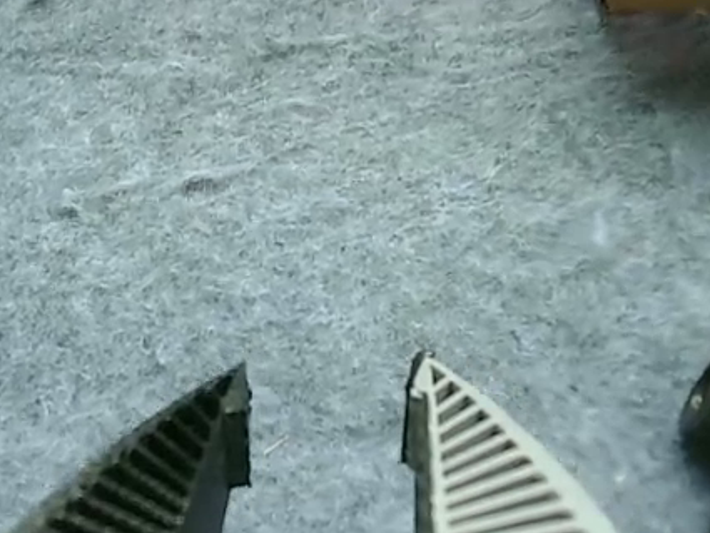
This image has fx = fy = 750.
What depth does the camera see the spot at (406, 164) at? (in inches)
7.2 in.

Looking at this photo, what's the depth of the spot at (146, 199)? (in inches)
7.4 in.

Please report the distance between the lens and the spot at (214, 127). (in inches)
7.6 in.

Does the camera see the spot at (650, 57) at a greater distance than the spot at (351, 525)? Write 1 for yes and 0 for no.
1

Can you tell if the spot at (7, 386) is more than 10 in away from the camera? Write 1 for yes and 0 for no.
0

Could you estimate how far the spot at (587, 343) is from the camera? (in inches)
6.4 in.

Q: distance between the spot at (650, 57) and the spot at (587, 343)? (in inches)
2.8 in.

